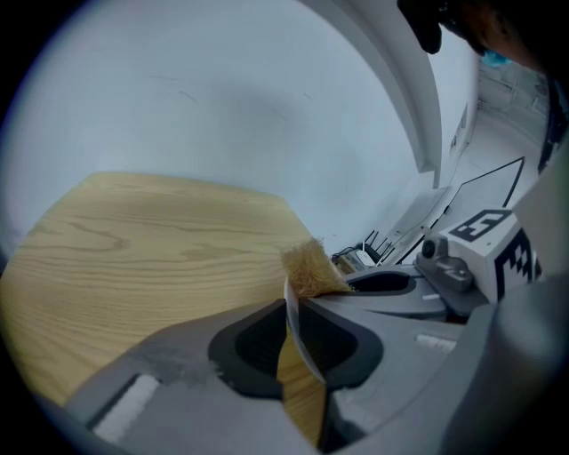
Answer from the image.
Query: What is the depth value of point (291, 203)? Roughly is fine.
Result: ~515 mm
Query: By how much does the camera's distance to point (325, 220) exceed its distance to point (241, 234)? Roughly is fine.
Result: ~469 mm
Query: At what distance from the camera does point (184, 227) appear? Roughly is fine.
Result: ~182 mm
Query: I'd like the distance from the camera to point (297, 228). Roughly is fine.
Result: ~324 mm
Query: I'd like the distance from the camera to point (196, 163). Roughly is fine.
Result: ~287 mm
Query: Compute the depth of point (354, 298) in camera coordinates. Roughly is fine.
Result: ~100 mm
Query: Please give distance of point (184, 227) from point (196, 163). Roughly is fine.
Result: ~211 mm
